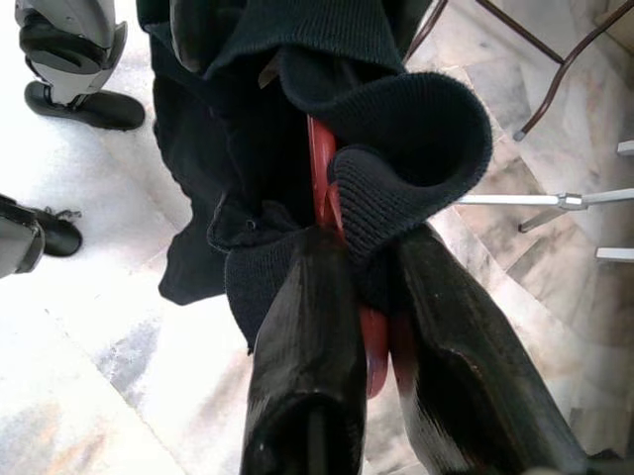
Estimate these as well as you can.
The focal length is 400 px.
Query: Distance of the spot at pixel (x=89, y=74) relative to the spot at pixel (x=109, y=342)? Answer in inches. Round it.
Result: ~19 in
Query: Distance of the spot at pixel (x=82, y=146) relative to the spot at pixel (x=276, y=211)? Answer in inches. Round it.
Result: ~28 in
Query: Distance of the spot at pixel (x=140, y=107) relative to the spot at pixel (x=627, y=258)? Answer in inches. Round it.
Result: ~54 in
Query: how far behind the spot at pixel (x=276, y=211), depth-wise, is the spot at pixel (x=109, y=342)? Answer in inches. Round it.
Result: ~23 in
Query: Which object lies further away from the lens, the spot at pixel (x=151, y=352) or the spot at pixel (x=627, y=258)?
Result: the spot at pixel (x=627, y=258)
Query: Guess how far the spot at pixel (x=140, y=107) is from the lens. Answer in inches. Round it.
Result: ~29 in
